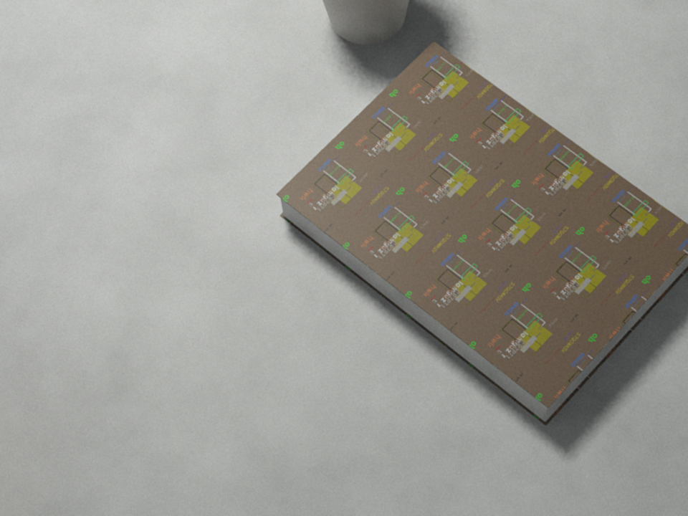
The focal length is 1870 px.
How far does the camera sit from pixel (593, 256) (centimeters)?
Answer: 126 cm
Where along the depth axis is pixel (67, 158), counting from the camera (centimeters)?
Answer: 136 cm
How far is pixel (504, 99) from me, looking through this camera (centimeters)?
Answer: 132 cm
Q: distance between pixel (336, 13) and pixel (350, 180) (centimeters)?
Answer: 14 cm
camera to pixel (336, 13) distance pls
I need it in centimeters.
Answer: 135 cm
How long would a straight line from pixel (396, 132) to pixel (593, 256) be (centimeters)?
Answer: 17 cm
